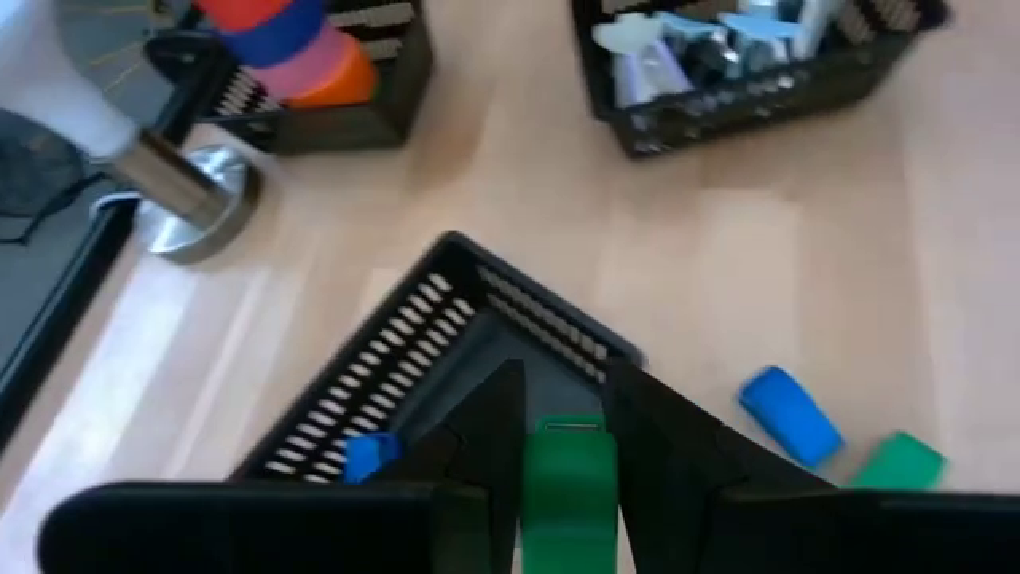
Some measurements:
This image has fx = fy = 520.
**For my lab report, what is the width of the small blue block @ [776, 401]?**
2.0 centimeters

